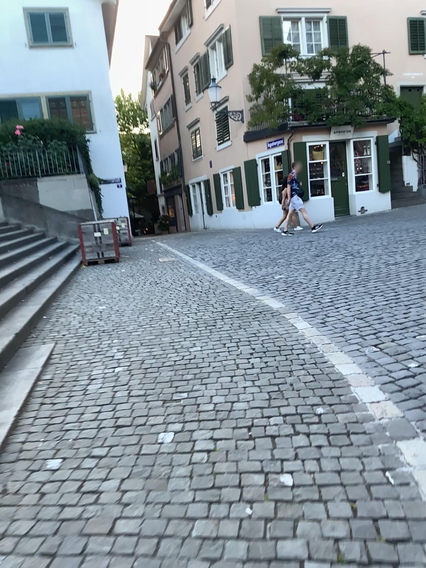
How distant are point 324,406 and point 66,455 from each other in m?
1.48

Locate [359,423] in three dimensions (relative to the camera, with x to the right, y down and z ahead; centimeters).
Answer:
(80, 79, 255)

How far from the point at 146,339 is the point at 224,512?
8.56 feet

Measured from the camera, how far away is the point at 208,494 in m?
2.05

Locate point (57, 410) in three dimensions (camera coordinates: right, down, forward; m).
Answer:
(-0.99, 0.85, 3.02)

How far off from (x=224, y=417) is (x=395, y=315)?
91.4 inches

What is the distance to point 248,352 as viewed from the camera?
12.6 feet

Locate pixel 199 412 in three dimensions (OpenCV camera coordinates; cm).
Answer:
(-7, 82, 284)

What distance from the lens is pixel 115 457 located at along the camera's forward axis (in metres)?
2.42

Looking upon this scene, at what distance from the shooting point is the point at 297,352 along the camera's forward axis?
12.3 feet

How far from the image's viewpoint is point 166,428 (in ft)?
8.79

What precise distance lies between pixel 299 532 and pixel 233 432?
82 cm

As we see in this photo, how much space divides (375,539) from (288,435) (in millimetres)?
804

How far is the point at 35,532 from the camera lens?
75.2 inches

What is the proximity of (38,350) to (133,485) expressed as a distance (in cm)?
247

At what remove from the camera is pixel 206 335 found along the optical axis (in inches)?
174

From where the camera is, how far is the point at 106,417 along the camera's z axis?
2877mm

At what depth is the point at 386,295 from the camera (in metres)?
4.98
